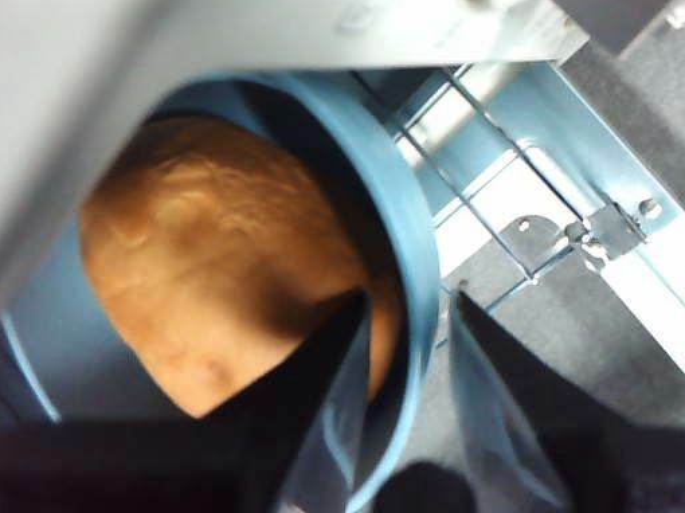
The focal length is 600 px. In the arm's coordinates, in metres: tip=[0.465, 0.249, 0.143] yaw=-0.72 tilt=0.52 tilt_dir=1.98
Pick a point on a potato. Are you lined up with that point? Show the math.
Potato: at (219, 258)
Spot straight below the gripper: (415, 305)
Error right in the picture ≈ -0.027 m
Error up in the picture ≈ 0.015 m
Picture right, in the arm's axes = (cos(yaw), sin(yaw)) = (cos(-0.72), sin(-0.72)) = (0.752, -0.659)
Picture up, in the arm's axes = (-sin(yaw), cos(yaw)) = (0.659, 0.752)
Move = error right × picture right + error up × picture up = -0.027 × (0.752, -0.659) + 0.015 × (0.659, 0.752) = (-0.010, 0.029) m
Goal = tip + move = (0.465, 0.249) + (-0.010, 0.029) = (0.455, 0.278) m
Distance to move = √((-0.010)² + 0.029²) = 0.031 m
Lined up (within 0.02 m)? 0.031 ≥ 0.02, so no
